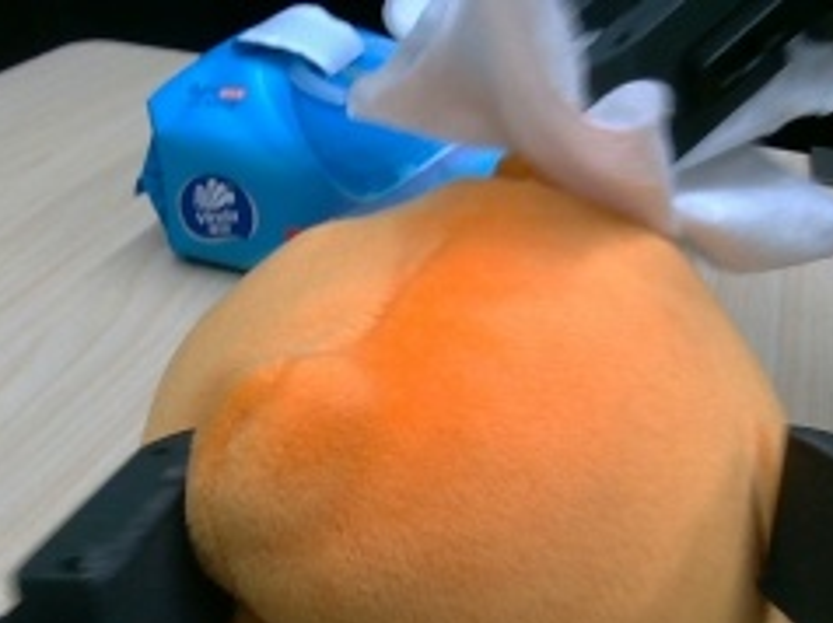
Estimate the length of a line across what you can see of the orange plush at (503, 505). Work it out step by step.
True size ~ 6.4 cm
Endpoints: (191, 509), (772, 503)
Apparent size = sqrt((772 - 191)**2 + (509 - 503)**2) = 581 px
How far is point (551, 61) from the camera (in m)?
0.11
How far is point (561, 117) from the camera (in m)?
0.11
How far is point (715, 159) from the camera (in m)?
0.13
